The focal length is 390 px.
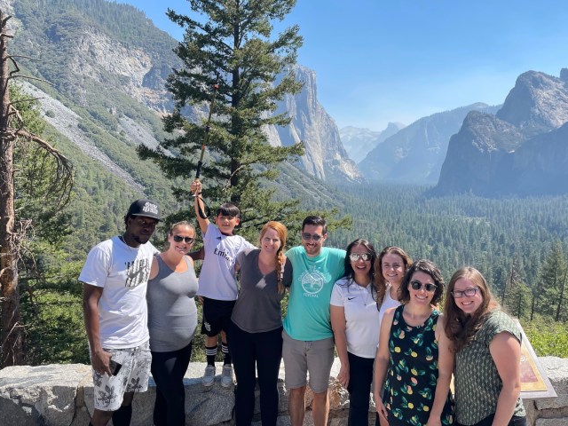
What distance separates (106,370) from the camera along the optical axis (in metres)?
2.56

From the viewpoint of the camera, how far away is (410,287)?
2.44 m

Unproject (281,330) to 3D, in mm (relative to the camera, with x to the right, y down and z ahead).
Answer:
(-18, 933, 3104)

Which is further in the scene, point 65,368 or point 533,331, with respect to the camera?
point 533,331

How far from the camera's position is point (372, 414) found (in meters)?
3.26

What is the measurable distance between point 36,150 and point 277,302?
221 inches

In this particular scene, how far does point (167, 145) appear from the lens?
40.1 feet

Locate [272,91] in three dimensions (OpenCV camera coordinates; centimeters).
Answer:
(-37, -369, 1192)

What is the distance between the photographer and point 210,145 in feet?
37.0

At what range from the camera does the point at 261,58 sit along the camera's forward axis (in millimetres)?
11252

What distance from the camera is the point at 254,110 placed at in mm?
11633

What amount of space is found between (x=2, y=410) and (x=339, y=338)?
2593mm

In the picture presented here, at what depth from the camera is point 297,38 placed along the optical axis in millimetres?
12473

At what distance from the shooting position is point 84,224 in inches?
2834

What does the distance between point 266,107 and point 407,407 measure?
10629 millimetres

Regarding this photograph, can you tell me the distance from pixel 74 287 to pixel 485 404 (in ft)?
36.3

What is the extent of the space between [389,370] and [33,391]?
2.64 m

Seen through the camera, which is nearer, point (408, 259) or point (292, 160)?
point (408, 259)

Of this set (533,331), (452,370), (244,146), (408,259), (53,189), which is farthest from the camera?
(244,146)

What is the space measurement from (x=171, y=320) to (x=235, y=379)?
843 millimetres

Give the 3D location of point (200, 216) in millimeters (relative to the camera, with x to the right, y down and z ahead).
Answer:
(-819, 30, 3807)

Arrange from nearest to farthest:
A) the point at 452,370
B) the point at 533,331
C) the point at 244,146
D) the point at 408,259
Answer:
the point at 452,370
the point at 408,259
the point at 533,331
the point at 244,146

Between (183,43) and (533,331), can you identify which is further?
(183,43)
